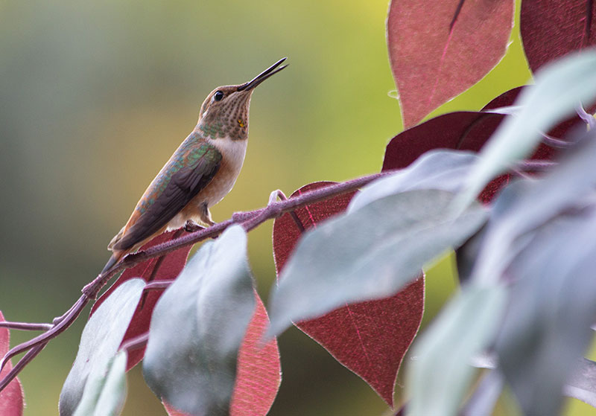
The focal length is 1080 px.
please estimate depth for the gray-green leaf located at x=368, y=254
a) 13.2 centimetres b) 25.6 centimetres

b

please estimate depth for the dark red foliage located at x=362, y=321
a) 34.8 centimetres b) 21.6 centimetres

a

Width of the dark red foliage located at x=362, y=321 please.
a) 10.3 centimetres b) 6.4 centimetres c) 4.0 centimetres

c

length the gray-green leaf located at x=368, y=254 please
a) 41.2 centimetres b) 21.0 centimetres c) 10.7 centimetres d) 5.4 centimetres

d

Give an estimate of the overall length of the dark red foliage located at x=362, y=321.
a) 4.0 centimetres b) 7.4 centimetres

b

